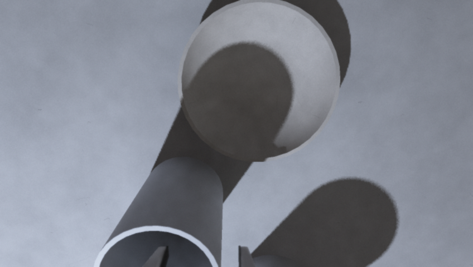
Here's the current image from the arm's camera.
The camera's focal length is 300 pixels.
Gripper-to-spot at pixel column 109, row 90 alignment offset, please. [m] 0.094 m left, then 0.034 m up
You're trying to reach the mug located at column 174, row 209. Move left or right? left
Quick one: depth of the mug located at column 174, row 209, in m? about 0.181 m
In order to align with the spot at pixel column 164, row 194, should the arm translate left or right? left
What's the forward offset of the spot at pixel column 109, row 90 from the fingertips along the tool axis, in m? about 0.165 m
From fingertips to the spot at pixel column 456, row 202, what's the distance, in m? about 0.295 m
